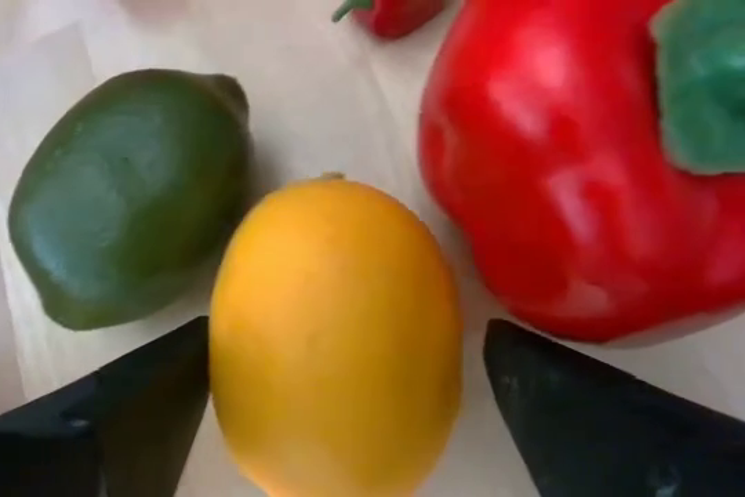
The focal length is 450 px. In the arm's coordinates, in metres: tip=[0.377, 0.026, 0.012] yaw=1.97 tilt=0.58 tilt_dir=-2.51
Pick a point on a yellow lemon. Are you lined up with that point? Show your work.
Yellow lemon: at (337, 332)
Where the gripper would land: (354, 331)
Gap right in the image ≈ 0.000 m
Gap up in the image ≈ -0.001 m
Image right, in the arm's axes = (cos(yaw), sin(yaw)) = (cos(1.97), sin(1.97)) = (-0.389, 0.921)
Image up, in the arm's axes = (-sin(yaw), cos(yaw)) = (-0.921, -0.389)
Move = gap right × image right + gap up × image up = 0.000 × (-0.389, 0.921) + (-0.001) × (-0.921, -0.389) = (0.001, 0.000) m
Goal = tip + move = (0.377, 0.026) + (0.001, 0.000) = (0.378, 0.026) m
Distance to move = √(0.001² + 0.000²) = 0.001 m
Lined up (within 0.02 m)? 0.001 < 0.02, so yes
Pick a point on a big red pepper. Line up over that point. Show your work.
Big red pepper: at (558, 153)
Where the gripper would land: (354, 331)
Gap right in the image ≈ 0.034 m
Gap up in the image ≈ 0.025 m
Image right, in the arm's axes = (cos(yaw), sin(yaw)) = (cos(1.97), sin(1.97)) = (-0.389, 0.921)
Image up, in the arm's axes = (-sin(yaw), cos(yaw)) = (-0.921, -0.389)
Move = gap right × image right + gap up × image up = 0.034 × (-0.389, 0.921) + 0.025 × (-0.921, -0.389) = (-0.036, 0.022) m
Goal = tip + move = (0.377, 0.026) + (-0.036, 0.022) = (0.341, 0.048) m
Distance to move = √((-0.036)² + 0.022²) = 0.042 m
Lined up to begin with (within 0.02 m)? 0.042 ≥ 0.02, so no
